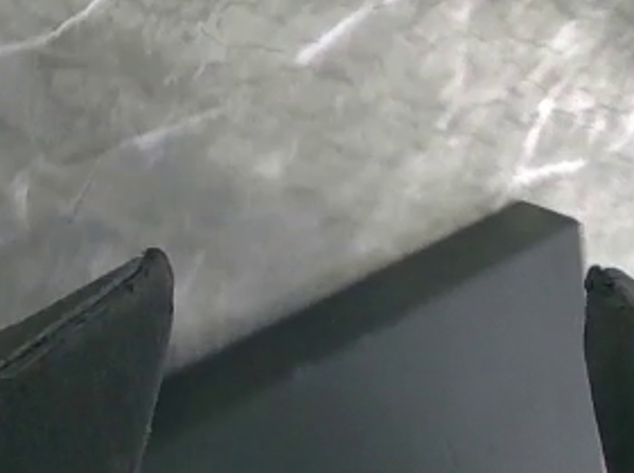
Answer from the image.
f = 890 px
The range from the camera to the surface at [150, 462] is 19.2 centimeters.
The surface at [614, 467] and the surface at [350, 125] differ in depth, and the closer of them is the surface at [614, 467].
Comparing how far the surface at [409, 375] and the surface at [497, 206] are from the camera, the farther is the surface at [497, 206].
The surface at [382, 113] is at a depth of 22.8 centimeters.
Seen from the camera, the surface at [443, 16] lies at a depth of 22.9 centimeters.
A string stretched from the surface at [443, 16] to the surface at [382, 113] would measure 3.1 centimeters.
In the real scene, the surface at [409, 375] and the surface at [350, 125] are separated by 6.5 centimeters, point to point.
